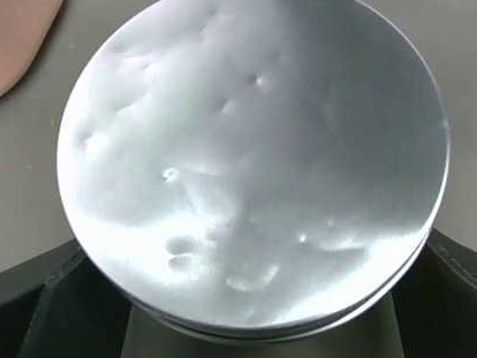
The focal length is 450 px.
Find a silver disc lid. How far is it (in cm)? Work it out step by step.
Position in the image: (251, 154)
Endpoints: (65, 207), (440, 103)
Span in the image = √((440 − 65)² + (207 − 103)²) = 389 px
Real span ≈ 7.9 cm
Depth = focal length × real span / span in the image = 450 × 7.9 / 389 = 9.1 cm
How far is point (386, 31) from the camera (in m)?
0.100
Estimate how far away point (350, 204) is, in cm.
8.5
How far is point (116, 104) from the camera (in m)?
0.097
